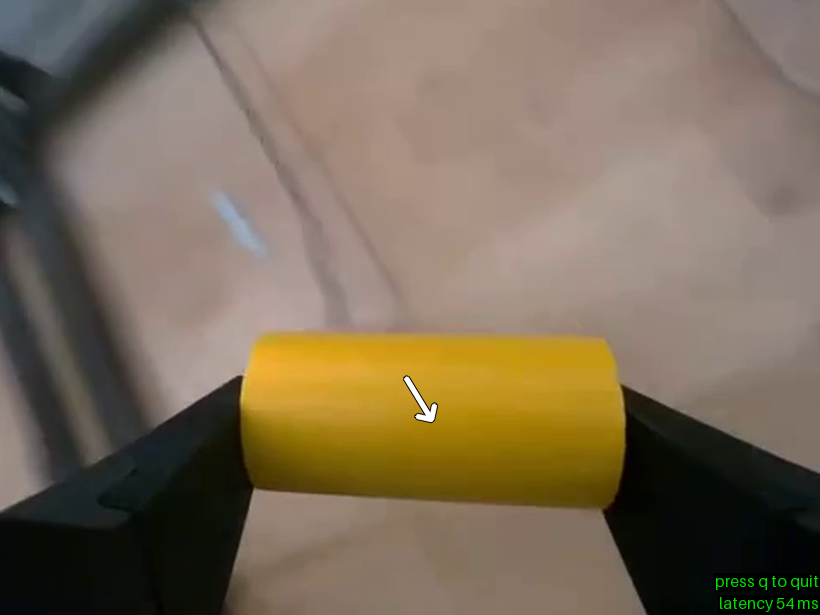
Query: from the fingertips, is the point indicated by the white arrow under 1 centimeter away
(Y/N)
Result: N
